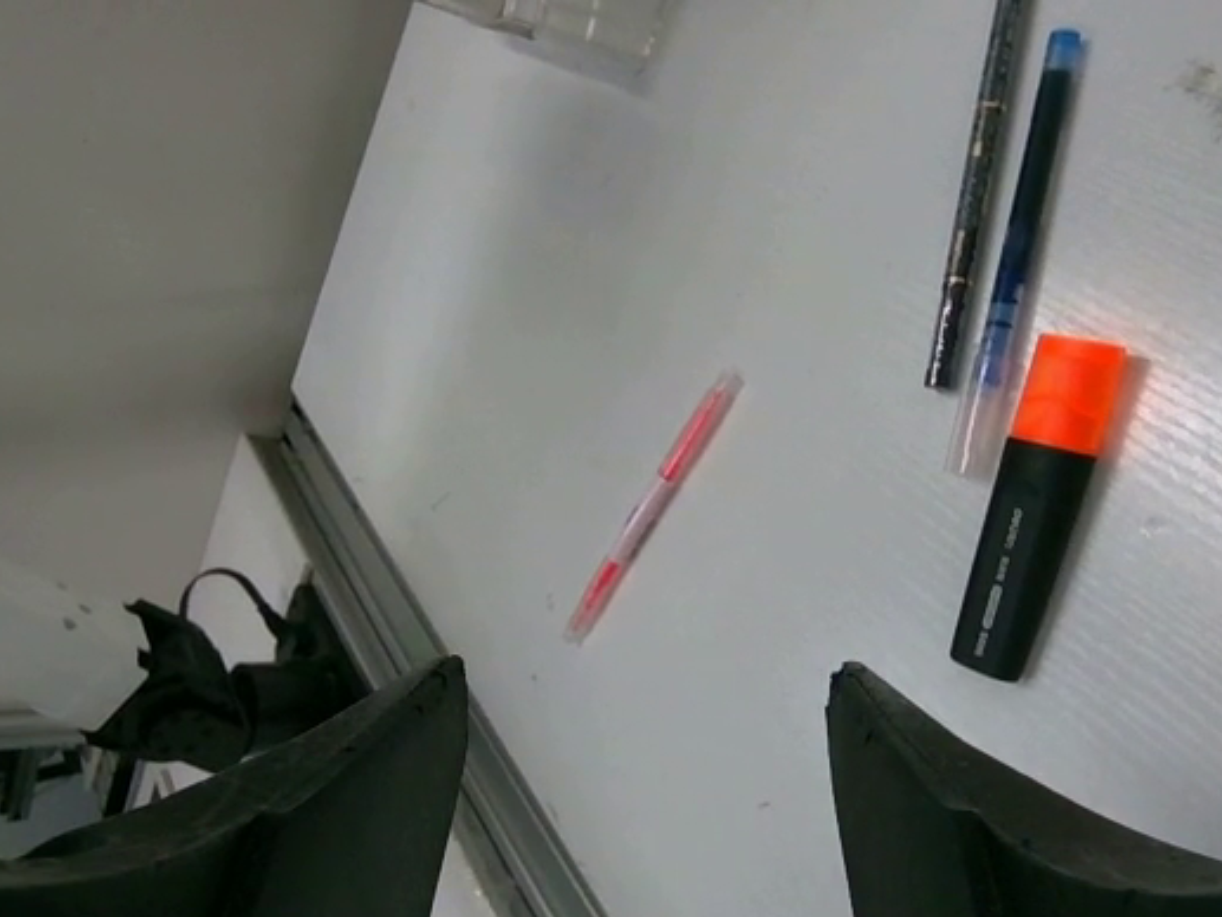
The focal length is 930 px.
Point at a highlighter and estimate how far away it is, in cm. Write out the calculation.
Pixel: (1071, 388)
Edges: (980, 673), (1087, 340)
Size in the image = √((1087 - 980)² + (673 - 340)²) = 350 px
True size ≈ 10.4 cm
Depth = focal length · true size / size in the image = 930 · 10.4 / 350 = 27.6 cm
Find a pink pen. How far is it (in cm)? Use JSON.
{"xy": [719, 400], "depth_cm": 39.0}
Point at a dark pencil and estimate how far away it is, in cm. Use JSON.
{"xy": [972, 211], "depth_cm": 30.5}
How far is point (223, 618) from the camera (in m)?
0.802
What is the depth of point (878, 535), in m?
0.331
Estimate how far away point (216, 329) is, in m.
0.729
